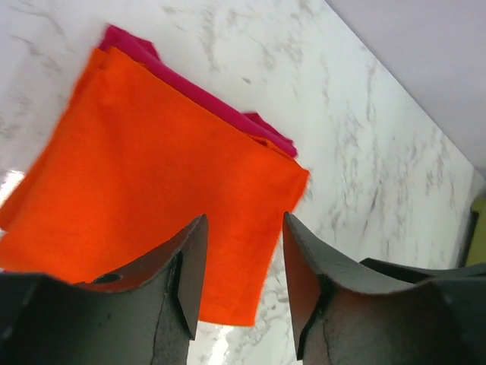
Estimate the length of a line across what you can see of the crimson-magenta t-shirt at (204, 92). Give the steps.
True size ~ 22.7 cm
Opposite edges: (105, 34), (292, 143)
Size in the image = sqrt((292 - 105)**2 + (143 - 34)**2) = 216 px
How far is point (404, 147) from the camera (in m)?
0.536
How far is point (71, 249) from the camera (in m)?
0.225
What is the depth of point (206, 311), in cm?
29.1
